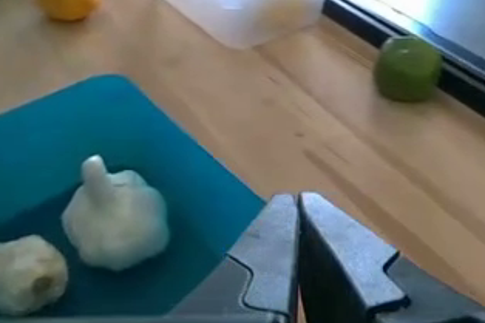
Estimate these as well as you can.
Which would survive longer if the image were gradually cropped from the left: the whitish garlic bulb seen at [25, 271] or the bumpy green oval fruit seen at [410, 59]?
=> The bumpy green oval fruit
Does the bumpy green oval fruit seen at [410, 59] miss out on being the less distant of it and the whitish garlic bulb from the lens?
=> Yes
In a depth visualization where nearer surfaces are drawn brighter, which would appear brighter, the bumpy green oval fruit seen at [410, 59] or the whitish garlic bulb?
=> The whitish garlic bulb
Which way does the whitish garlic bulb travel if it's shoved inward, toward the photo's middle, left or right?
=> Right
